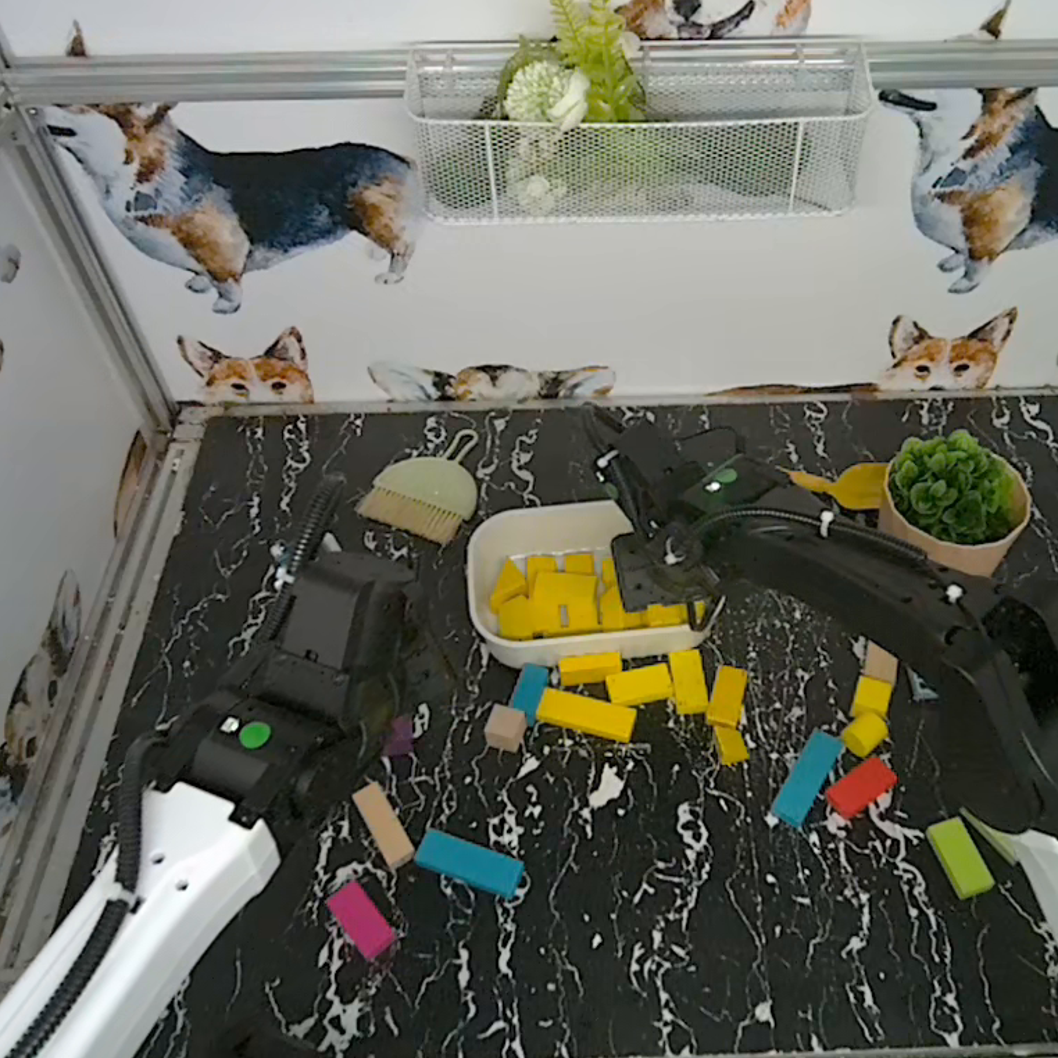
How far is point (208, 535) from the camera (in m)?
1.127
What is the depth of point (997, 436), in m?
1.213
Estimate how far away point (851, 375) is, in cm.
127.6
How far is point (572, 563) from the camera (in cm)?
107.9
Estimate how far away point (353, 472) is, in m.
1.184
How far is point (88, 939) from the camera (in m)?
0.447
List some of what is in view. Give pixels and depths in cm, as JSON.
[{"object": "magenta block", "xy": [351, 907], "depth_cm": 86.1}, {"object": "natural wood block", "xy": [389, 833], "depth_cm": 89.8}, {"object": "red block", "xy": [854, 794], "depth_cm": 92.5}, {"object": "teal long block", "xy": [478, 865], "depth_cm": 88.0}, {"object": "teal slanted block", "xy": [804, 776], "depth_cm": 92.9}]
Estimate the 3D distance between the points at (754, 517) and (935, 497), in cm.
36.5
